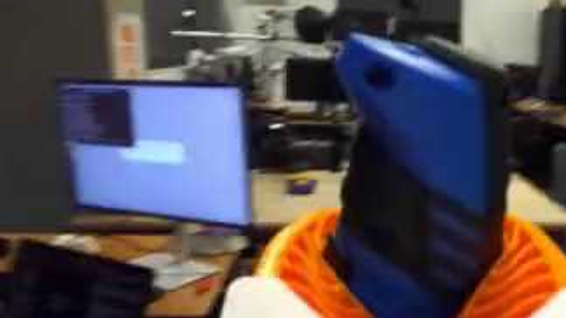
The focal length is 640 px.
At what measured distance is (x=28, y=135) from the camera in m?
3.298

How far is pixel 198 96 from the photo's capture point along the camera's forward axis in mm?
1614

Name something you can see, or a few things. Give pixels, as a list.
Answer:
- blue screwdriver (427,205)

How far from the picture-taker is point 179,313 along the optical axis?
1353mm

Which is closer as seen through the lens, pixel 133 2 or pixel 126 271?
pixel 126 271

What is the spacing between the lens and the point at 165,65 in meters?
5.452

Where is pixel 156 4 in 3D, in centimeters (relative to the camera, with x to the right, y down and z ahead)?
(-94.8, -119.1, 522.7)

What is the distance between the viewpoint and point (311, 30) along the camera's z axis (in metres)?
6.134

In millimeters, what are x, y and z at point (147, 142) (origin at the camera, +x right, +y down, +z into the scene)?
(-334, -41, 1710)

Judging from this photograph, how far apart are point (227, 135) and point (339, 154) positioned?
142.45 inches

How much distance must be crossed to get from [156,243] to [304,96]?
3886 mm

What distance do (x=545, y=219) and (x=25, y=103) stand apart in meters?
2.440

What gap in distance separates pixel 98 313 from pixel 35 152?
8.342 feet

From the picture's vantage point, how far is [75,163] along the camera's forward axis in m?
1.836

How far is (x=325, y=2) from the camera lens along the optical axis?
7146mm

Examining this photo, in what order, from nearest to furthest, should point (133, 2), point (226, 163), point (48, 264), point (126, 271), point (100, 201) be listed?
point (126, 271)
point (48, 264)
point (226, 163)
point (100, 201)
point (133, 2)

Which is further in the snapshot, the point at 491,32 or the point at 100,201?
the point at 491,32

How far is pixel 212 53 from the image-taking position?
232.48 inches
